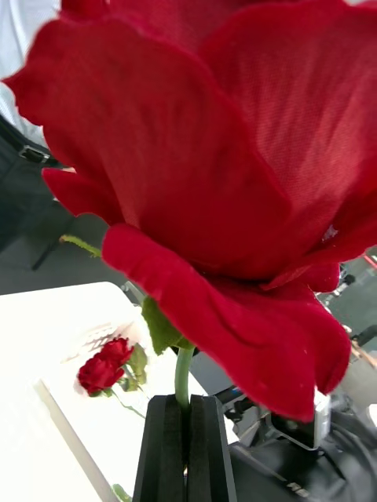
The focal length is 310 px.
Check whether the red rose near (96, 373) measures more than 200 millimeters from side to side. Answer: no
